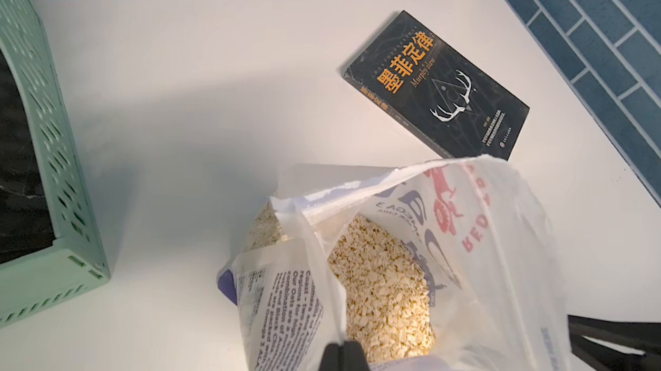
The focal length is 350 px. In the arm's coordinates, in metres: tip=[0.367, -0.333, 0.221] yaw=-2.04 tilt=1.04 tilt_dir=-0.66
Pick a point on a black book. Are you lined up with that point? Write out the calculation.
Black book: pixel (408, 72)
Where the gripper would land if lowered vertically: (260, 364)
Offset right in the picture ≈ 0.142 m
Offset up in the picture ≈ 0.287 m
Picture right, in the arm's axes = (cos(yaw), sin(yaw)) = (cos(-2.04), sin(-2.04)) = (-0.452, -0.892)
Picture up, in the arm's axes = (-sin(yaw), cos(yaw)) = (0.892, -0.452)
Move = offset right × picture right + offset up × picture up = 0.142 × (-0.452, -0.892) + 0.287 × (0.892, -0.452) = (0.192, -0.256) m
Target = tip + move = (0.367, -0.333) + (0.192, -0.256) = (0.559, -0.589) m
Distance to move = √(0.192² + (-0.256)²) = 0.320 m
Lined up (within 0.02 m)? 0.320 ≥ 0.02, so no
